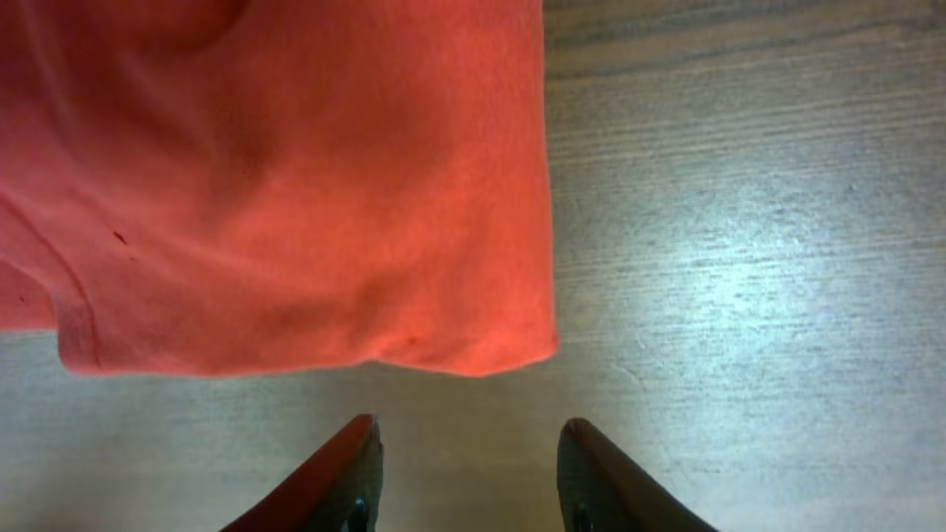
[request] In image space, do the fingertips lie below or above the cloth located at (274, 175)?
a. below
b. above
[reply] a
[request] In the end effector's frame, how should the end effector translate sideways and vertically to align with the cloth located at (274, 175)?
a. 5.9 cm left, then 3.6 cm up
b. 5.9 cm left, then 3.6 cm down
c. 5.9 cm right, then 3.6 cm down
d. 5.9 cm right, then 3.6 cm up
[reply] a
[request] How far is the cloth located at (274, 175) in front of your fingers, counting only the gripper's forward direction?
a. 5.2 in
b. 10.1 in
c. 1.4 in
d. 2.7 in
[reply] d
